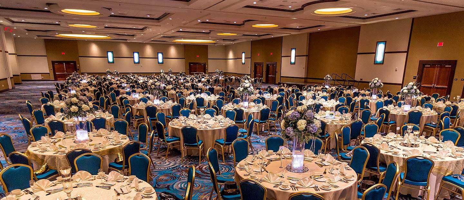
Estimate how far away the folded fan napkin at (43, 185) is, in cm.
293.9
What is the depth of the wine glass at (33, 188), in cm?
279.3
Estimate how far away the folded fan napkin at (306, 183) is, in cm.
308.8
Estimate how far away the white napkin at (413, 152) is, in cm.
418.8
